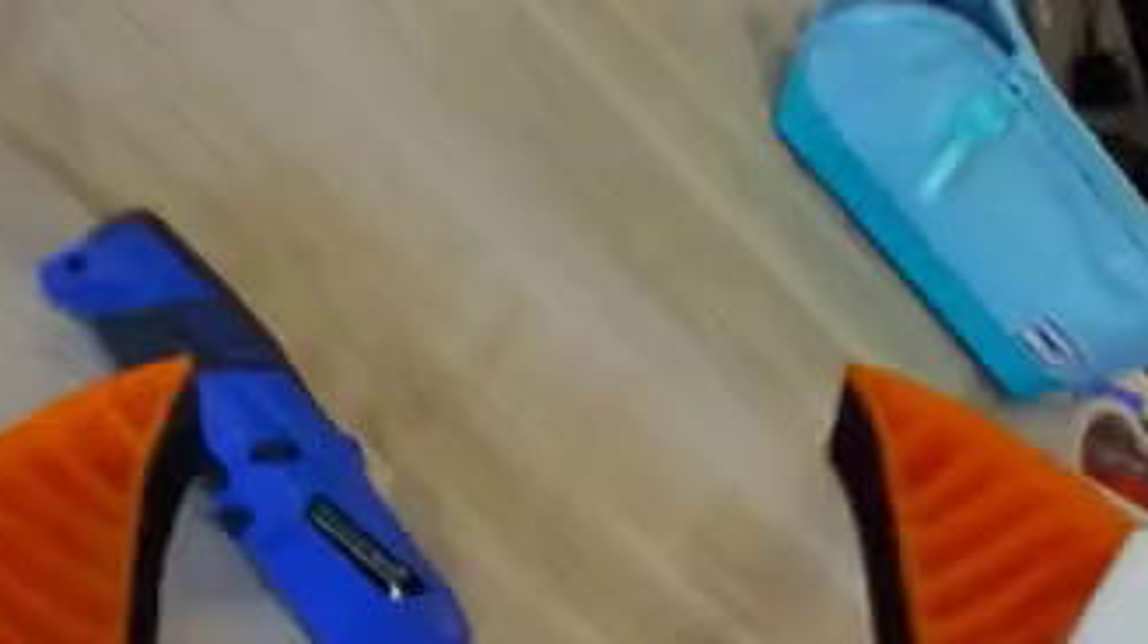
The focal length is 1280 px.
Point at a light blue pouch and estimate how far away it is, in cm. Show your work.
Pixel: (988, 180)
Edge pixels: (882, 253), (1079, 119)
Size in the image = sqrt((1079 - 882)^2 + (253 - 119)^2) = 238 px
Actual size ≈ 10.6 cm
Distance from the camera = focal length * actual size / size in the image = 1280 * 10.6 / 238 = 57.0 cm
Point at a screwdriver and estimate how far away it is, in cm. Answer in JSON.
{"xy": [278, 509], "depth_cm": 41.8}
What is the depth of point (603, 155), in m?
0.552
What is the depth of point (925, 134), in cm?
57.1
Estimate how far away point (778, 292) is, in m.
0.594
